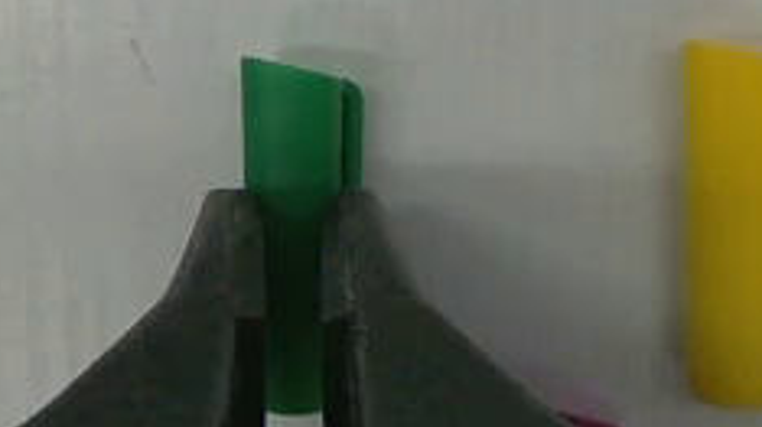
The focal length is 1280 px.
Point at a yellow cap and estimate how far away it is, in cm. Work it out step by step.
Location: (747, 99)
Edges: (748, 50), (748, 405)
Size in pixels = 405 - 50 = 355 px
Physical size ≈ 4.0 cm
Depth = focal length * physical size / size in pixels = 1280 * 4.0 / 355 = 14.4 cm
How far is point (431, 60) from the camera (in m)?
0.150
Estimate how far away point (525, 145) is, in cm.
15.0
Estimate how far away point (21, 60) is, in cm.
15.8
